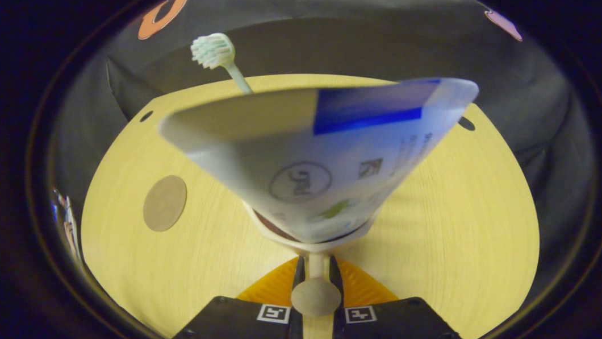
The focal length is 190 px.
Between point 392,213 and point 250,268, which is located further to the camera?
point 392,213

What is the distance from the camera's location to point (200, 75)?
41.2 centimetres

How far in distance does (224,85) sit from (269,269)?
0.493 meters

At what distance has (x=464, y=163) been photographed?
0.205 metres

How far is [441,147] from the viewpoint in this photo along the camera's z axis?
0.756 feet

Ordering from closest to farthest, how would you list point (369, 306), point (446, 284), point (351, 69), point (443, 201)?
point (369, 306)
point (446, 284)
point (443, 201)
point (351, 69)

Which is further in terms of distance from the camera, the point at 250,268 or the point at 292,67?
the point at 292,67

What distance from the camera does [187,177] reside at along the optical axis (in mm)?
232

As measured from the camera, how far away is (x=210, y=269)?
0.501 feet

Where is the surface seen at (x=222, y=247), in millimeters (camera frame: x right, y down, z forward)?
(-88, 93, 168)

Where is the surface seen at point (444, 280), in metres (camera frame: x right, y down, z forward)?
(0.154, 0.138, 0.114)

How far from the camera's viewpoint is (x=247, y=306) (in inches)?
2.42

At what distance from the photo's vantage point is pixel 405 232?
0.525 ft

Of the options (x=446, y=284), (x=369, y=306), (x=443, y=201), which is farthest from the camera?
(x=443, y=201)

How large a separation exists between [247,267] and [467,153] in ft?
1.250

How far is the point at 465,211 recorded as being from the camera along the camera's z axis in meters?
0.159

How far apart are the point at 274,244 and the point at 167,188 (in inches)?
7.71

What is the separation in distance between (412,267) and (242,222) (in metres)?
0.190

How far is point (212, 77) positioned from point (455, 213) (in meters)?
0.643

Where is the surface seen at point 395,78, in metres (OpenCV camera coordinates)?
(0.228, -0.266, 0.360)

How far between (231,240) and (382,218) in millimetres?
165

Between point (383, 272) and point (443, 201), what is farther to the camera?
point (443, 201)

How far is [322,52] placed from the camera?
338 mm
